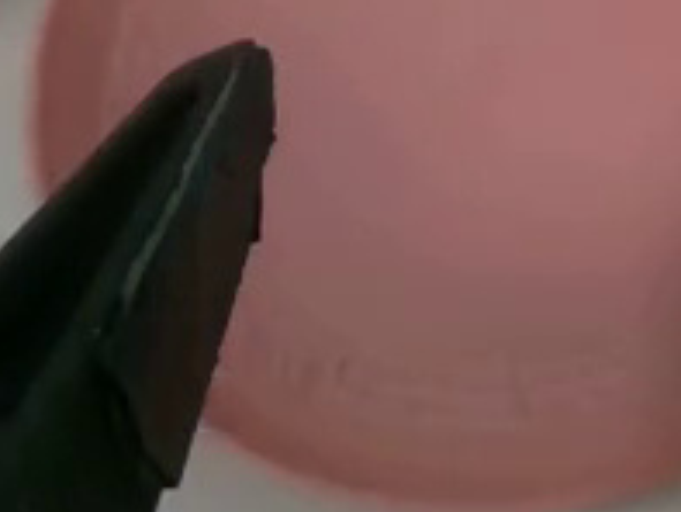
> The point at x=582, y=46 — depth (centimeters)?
24.3 cm.
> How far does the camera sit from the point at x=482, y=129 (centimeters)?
24.5 cm.
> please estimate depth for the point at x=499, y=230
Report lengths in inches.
9.3 in.
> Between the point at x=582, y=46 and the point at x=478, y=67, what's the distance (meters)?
0.024 m.
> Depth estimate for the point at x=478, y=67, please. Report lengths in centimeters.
24.9 cm.
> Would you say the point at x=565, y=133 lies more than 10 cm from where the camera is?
Yes.
